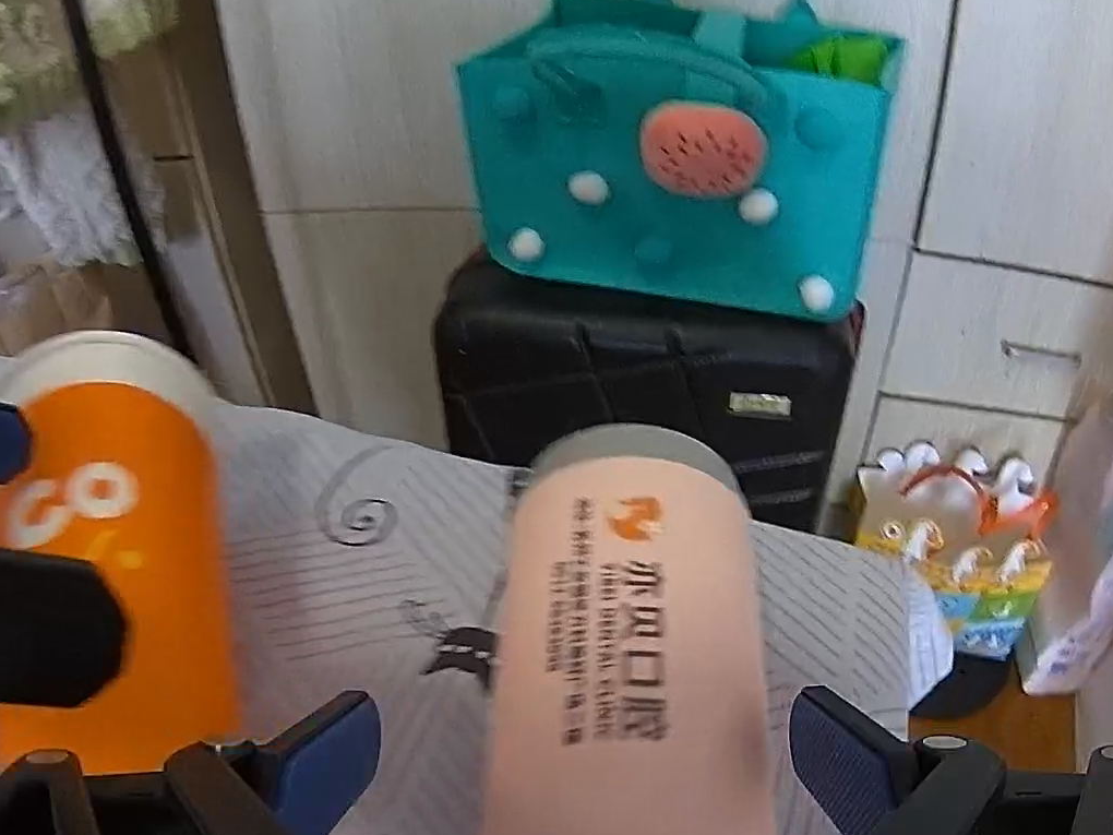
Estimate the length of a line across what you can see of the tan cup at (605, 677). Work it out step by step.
Actual span ≈ 5.4 cm
Opposite edges: (497, 677), (764, 677)
Span in pixels = 764 - 497 = 267 px
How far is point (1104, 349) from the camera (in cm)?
76.3
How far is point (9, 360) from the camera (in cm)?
32.8
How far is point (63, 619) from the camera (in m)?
0.076
